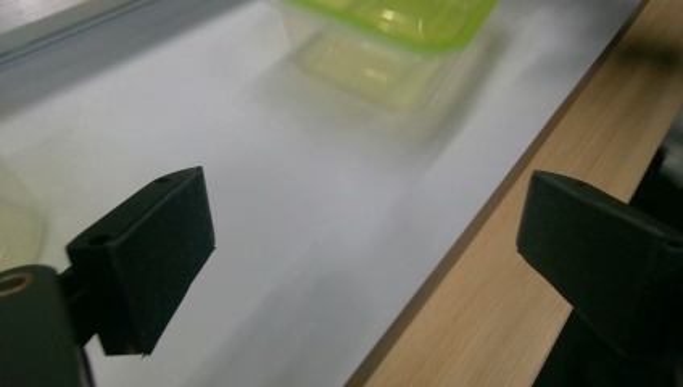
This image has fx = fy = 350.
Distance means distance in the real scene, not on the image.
A straight line from point (546, 102) to point (358, 353) would be 7.2 in long.
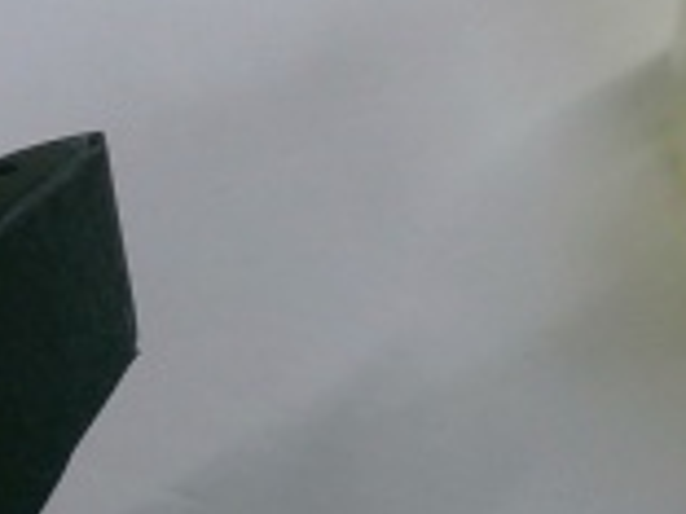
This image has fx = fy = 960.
A straight line from point (609, 248) to point (90, 68) would be 3.7 in long.
